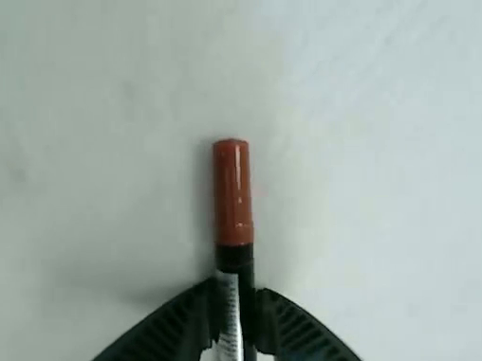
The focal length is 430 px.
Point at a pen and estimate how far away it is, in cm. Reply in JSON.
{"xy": [231, 194], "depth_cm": 13.1}
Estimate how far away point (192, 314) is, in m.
0.118
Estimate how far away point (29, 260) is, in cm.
14.5
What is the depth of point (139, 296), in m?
0.155
